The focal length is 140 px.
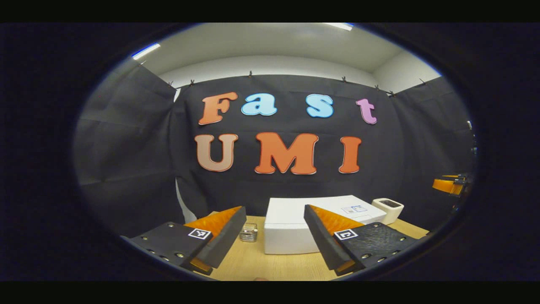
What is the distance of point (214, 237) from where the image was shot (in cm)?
7.4

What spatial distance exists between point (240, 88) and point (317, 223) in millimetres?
977

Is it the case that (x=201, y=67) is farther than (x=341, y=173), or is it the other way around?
(x=201, y=67)

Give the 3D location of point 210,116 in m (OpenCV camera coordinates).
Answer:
(-0.421, -0.304, 0.850)

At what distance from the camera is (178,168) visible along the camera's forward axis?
85.9cm

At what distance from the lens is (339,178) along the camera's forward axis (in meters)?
0.706

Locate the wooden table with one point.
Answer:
[270,266]

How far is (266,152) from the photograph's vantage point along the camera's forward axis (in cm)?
80.2

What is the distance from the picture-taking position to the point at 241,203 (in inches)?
32.56

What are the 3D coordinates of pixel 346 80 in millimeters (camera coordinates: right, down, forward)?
(589, -651, 759)

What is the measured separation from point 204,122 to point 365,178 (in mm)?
1143

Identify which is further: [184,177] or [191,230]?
[184,177]

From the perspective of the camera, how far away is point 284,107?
0.804 metres

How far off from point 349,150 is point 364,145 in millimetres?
111

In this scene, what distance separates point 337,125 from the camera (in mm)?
722

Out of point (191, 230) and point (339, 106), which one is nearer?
point (191, 230)

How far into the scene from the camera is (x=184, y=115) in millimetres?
909

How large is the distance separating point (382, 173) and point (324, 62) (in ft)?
3.383
